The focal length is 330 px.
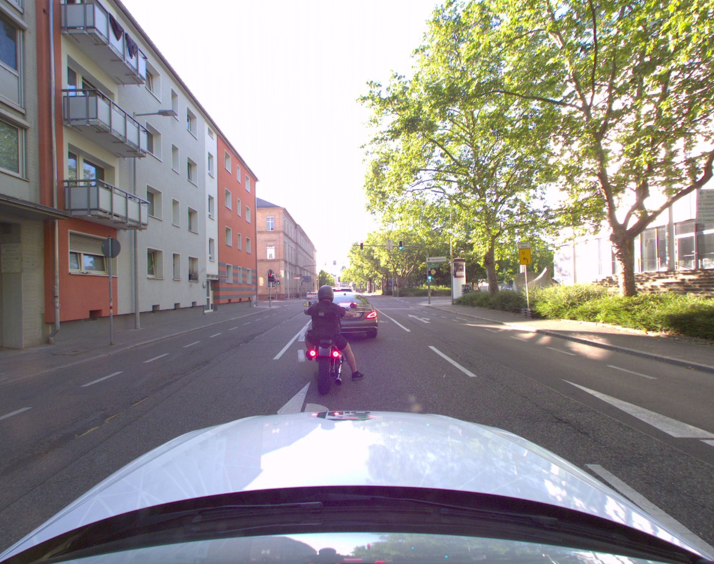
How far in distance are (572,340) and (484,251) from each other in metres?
15.1

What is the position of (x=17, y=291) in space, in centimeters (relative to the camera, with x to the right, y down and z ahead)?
(-926, 26, 838)

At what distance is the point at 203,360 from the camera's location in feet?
24.3

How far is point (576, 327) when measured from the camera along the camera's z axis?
454 inches

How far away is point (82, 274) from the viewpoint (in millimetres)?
10083

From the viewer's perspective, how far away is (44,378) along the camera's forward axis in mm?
5971

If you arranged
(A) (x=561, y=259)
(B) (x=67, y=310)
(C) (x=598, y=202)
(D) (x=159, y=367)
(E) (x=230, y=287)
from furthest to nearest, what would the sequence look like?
(A) (x=561, y=259), (E) (x=230, y=287), (C) (x=598, y=202), (B) (x=67, y=310), (D) (x=159, y=367)

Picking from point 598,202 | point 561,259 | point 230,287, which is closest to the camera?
point 598,202

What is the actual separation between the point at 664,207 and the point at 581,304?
406 centimetres

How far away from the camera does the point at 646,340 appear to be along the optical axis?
892 cm

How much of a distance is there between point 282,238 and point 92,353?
1609 inches

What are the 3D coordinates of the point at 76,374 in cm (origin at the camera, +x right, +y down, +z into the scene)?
(-562, 183, 619)

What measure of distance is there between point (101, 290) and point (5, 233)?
3068 millimetres

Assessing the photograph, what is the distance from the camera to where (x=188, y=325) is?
46.8ft

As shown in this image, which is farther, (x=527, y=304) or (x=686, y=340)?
(x=527, y=304)

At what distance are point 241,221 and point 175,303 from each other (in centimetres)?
1263

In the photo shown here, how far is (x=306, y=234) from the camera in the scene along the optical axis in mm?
71375

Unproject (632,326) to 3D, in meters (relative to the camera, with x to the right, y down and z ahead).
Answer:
(8.38, 1.35, 10.48)

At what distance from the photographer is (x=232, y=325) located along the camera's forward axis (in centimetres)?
1501

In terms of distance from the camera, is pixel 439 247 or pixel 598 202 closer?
pixel 598 202

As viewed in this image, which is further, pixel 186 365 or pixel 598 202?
pixel 598 202

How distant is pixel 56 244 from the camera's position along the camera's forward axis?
359 inches

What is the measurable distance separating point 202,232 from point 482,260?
19.1 meters
